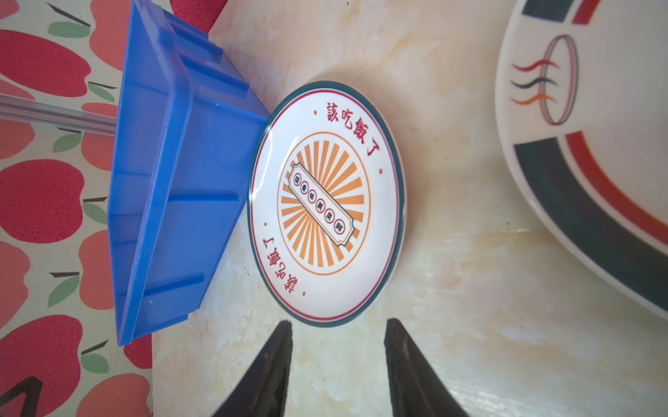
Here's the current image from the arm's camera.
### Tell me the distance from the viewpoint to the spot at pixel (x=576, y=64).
approximately 9.5cm

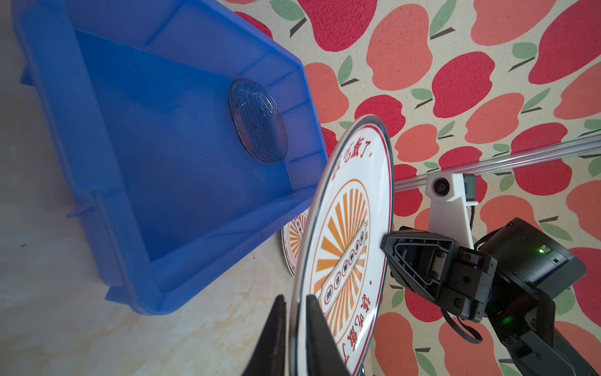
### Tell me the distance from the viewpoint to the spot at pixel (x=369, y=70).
approximately 51.1cm

